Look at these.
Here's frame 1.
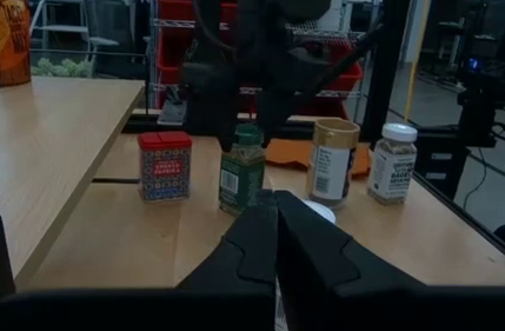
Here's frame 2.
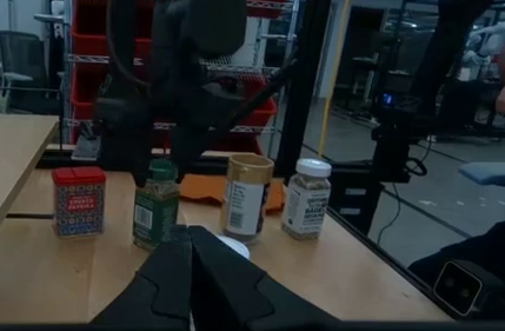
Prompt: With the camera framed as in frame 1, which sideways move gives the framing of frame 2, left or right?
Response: right

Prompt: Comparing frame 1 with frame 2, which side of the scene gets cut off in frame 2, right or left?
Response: left

